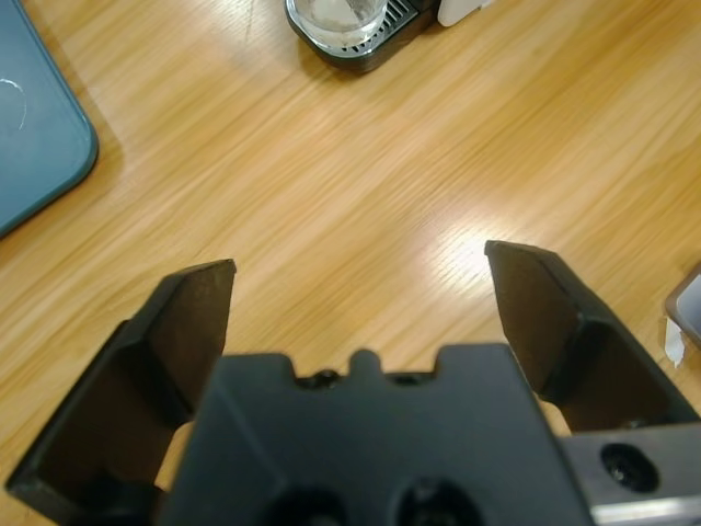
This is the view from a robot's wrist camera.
<question>the spot at pixel <408, 490> or the spot at pixel <93, 34> nearer to camera
Answer in a sentence.</question>
<answer>Between the spot at pixel <408, 490> and the spot at pixel <93, 34>, the one more in the foreground is the spot at pixel <408, 490>.</answer>
<question>Under 10 cm from the camera, the spot at pixel <688, 29>? True or false?</question>
<answer>false</answer>
<question>Estimate depth: the spot at pixel <576, 316>. Answer in a sentence.</question>
<answer>From the viewpoint of this photo, the spot at pixel <576, 316> is 7.3 cm away.</answer>
<question>what is distance between the spot at pixel <248, 155> and the spot at pixel <576, 316>
Answer in a sentence.</question>
<answer>A string stretched from the spot at pixel <248, 155> to the spot at pixel <576, 316> would measure 24.5 cm.</answer>
<question>How far does the spot at pixel <406, 148> lie from the point of view of this shot? Answer in a sentence.</question>
<answer>The distance from the camera to the spot at pixel <406, 148> is 25.3 cm.</answer>
<question>At what distance from the camera does the spot at pixel <248, 155> appear? Answer in a sentence.</question>
<answer>In camera coordinates, the spot at pixel <248, 155> has a depth of 24.9 cm.</answer>
<question>How far away does the spot at pixel <177, 343> sit from the point where this was shot? Answer in a sentence.</question>
<answer>The z-distance from the camera to the spot at pixel <177, 343> is 8.4 cm.</answer>
